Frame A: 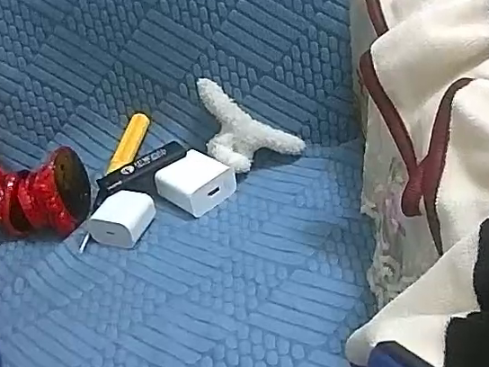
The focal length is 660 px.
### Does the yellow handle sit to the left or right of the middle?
Left

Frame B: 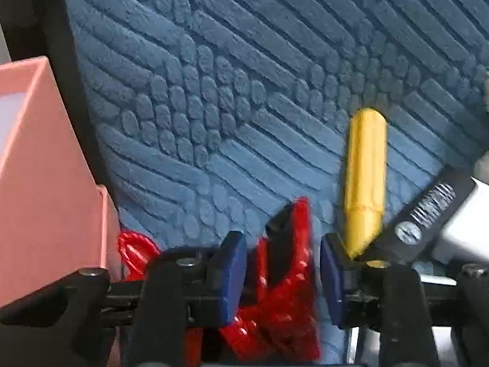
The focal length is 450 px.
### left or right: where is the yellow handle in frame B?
Right

